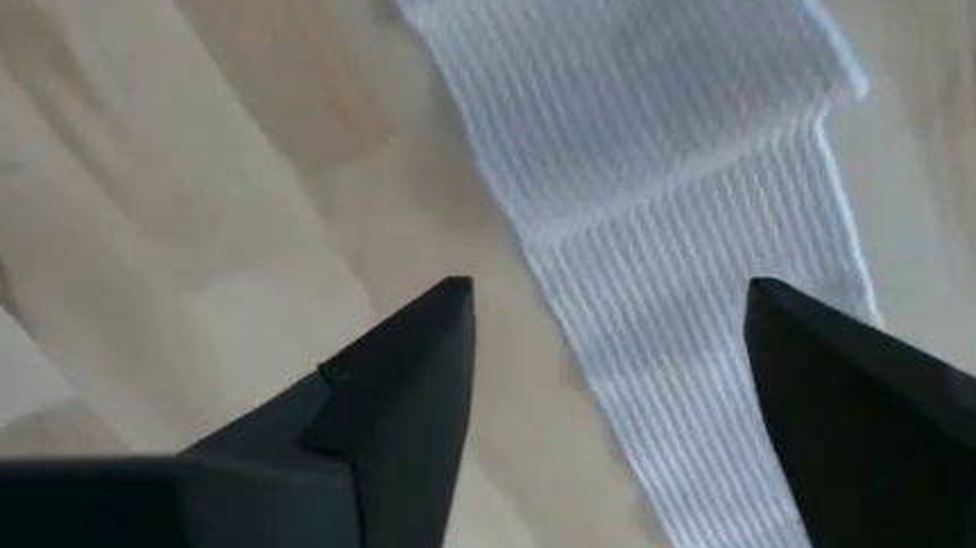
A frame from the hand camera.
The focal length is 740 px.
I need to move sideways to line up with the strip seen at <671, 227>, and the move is 0.02 m to the right.
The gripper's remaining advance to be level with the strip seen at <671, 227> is 0.07 m.
